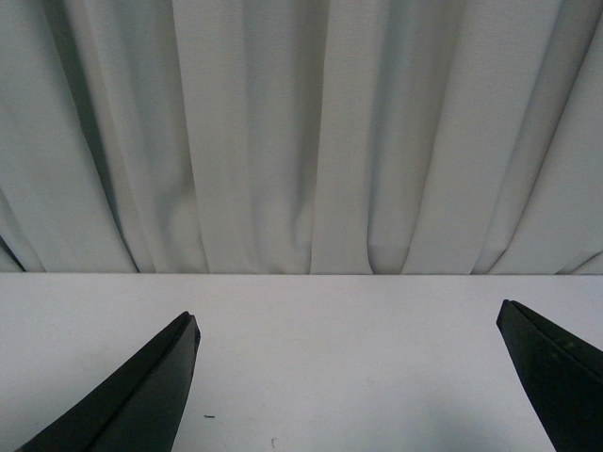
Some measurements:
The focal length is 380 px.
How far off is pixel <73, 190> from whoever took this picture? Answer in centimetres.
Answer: 45.2 centimetres from the camera.
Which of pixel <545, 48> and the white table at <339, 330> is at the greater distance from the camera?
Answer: The farther one is the white table at <339, 330>.
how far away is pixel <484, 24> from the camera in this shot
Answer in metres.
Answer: Depth: 0.322 metres.
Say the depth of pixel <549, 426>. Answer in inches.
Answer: 3.3 inches.
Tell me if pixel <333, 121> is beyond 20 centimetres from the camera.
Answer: yes
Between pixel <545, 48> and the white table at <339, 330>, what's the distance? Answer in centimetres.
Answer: They're about 35.2 centimetres apart.
